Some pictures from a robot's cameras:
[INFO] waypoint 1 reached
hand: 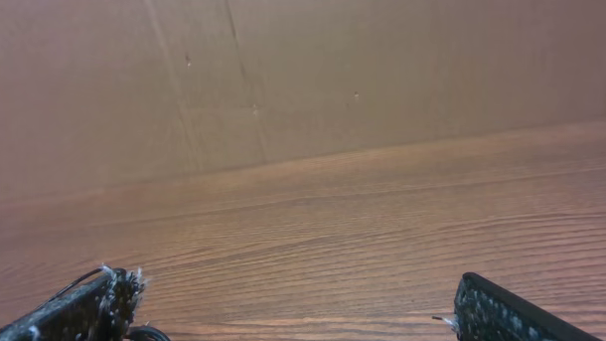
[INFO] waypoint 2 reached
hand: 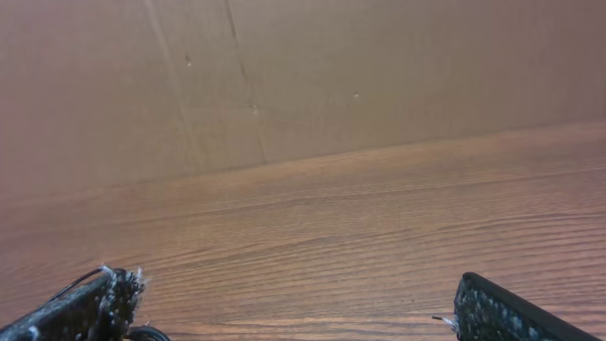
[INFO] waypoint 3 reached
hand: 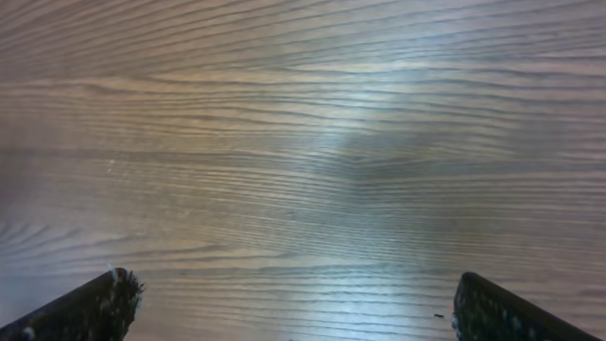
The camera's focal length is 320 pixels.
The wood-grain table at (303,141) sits 27 centimetres from the camera.
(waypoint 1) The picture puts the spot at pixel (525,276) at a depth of 30 centimetres.
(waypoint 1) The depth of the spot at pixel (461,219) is 39 centimetres.
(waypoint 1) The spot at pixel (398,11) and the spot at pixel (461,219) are 35 centimetres apart.
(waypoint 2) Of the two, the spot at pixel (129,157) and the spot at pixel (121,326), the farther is the spot at pixel (129,157).
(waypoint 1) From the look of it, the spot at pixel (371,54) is 56 centimetres from the camera.
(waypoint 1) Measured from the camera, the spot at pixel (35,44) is 60 centimetres away.
